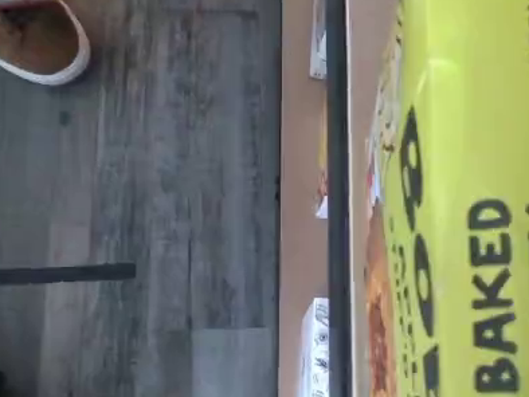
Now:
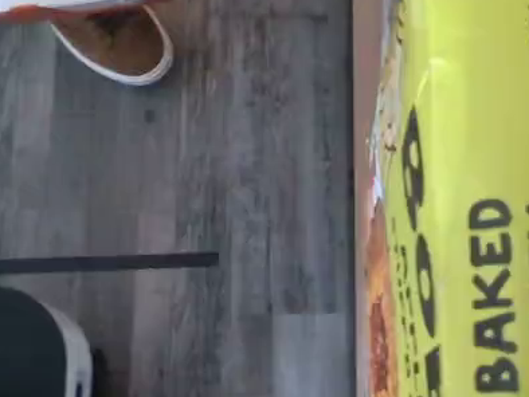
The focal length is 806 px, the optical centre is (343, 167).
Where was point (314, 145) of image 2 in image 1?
[242, 149]
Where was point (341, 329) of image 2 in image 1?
[267, 344]
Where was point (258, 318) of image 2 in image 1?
[177, 334]
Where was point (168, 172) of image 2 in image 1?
[83, 177]
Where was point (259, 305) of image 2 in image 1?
[179, 319]
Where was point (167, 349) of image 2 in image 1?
[77, 367]
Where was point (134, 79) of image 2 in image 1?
[47, 78]
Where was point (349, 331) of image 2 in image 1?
[275, 347]
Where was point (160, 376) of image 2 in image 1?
[69, 396]
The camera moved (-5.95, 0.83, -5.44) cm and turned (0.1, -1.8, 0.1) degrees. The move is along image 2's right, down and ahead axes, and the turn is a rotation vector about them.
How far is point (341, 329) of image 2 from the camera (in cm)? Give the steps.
Same point in image 1: (267, 344)
Lens distortion: small
With the camera's turn undone = (267, 344) rotated by (-0.1, 1.8, -0.1) degrees = (293, 345)
Disparity in x = 293 - 341 = -48 px
Pixels from centre = 293 - 343 = -50 px
Depth = (focal length · move right - pixels from centre · move ahead) / disparity = (806 · (-5.95) - (-50) · (-5.44)) / (-48) = (-4795.7 - 272) / (-48) = -5067.7 / (-48) = 105.6 cm
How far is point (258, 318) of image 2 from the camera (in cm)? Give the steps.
Same point in image 1: (177, 334)
Lens distortion: small
With the camera's turn undone = (177, 334) rotated by (-0.1, 1.8, -0.1) degrees = (203, 335)
Disparity in x = 203 - 258 = -55 px
Pixels from centre = 203 - 343 = -140 px
Depth = (focal length · move right - pixels from centre · move ahead) / disparity = (806 · (-5.95) - (-140) · (-5.44)) / (-55) = (-4795.7 - 761.6) / (-55) = -5557.3 / (-55) = 101.0 cm
